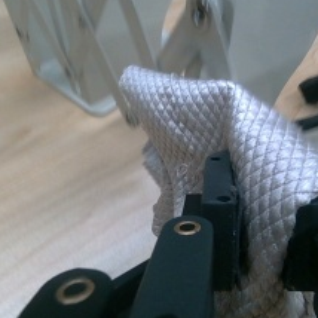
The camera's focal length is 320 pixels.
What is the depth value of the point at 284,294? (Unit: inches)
~3.2 inches
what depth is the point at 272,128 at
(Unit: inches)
~3.5 inches
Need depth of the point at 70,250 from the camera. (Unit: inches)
~8.2 inches
